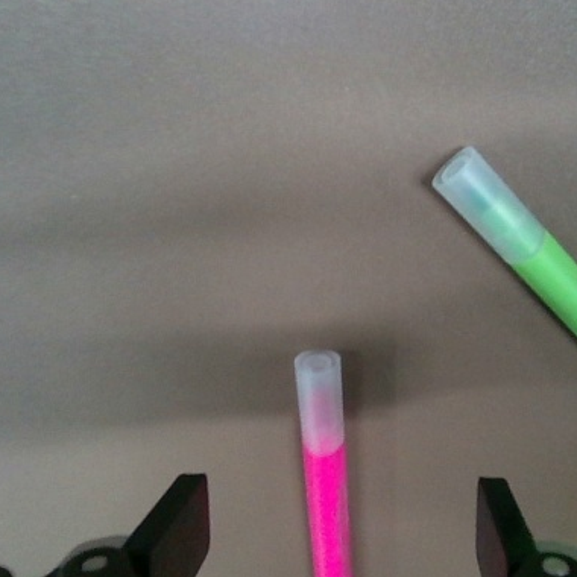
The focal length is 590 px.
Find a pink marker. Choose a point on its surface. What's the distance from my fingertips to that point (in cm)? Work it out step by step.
Where the fingertips would meet: pixel (341, 523), depth ≈ 16.4 cm
Pink marker: pixel (325, 488), depth ≈ 22.6 cm
Forward = object depth - fingertip depth = 22.6 - 16.4 = 6.2 cm
Right of the fingertips ≈ -1.0 cm
Down from the fingertips ≈ 1.0 cm
Distance = √(forward² + right² + down²) = √(6.2² + (-1.0)² + 1.0²) = 6.4 cm
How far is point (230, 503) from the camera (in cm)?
24.1
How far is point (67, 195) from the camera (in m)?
0.177
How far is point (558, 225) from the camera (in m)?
0.190
